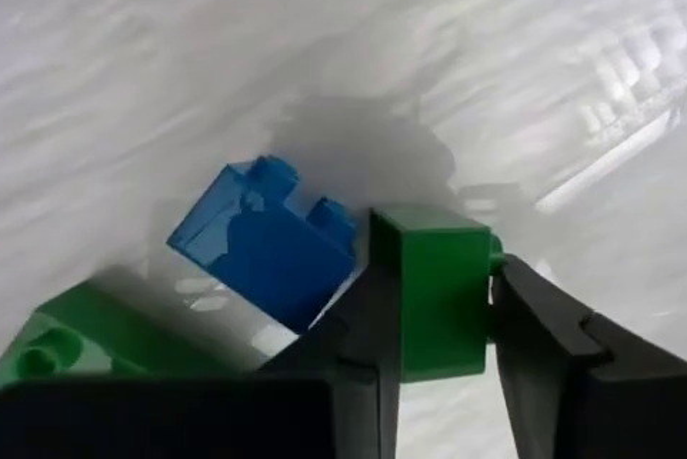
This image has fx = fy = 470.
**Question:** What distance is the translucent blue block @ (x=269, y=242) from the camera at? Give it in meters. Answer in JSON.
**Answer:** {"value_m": 0.096}

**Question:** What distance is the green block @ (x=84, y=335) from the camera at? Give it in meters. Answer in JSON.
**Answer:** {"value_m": 0.099}

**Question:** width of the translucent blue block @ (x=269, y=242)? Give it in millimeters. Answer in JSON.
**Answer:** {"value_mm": 33}

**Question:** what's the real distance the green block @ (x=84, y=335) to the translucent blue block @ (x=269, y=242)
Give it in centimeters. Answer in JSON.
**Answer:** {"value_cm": 4.5}

